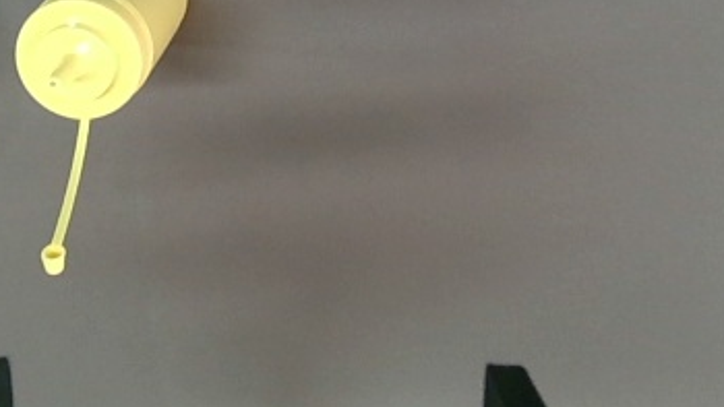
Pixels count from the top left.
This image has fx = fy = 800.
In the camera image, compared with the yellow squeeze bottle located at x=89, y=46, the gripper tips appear lower.
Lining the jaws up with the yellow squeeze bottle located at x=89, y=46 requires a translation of 90 mm left and 55 mm up.
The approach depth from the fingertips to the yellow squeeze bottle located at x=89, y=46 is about 222 mm.
